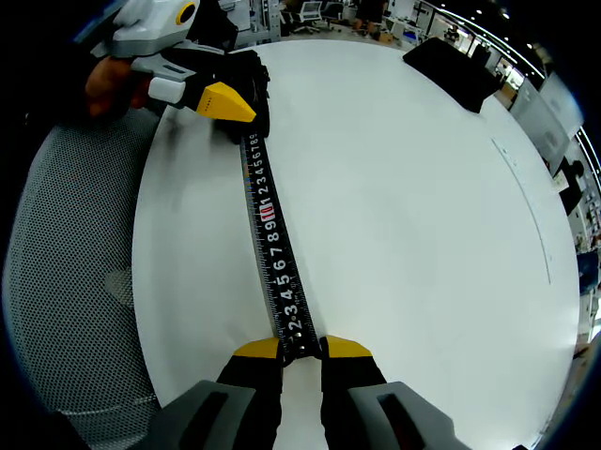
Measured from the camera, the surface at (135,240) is 14.9 cm away.
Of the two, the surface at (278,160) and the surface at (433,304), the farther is the surface at (278,160).
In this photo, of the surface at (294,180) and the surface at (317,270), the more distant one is the surface at (294,180).
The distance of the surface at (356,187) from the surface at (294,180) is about 5.4 cm.
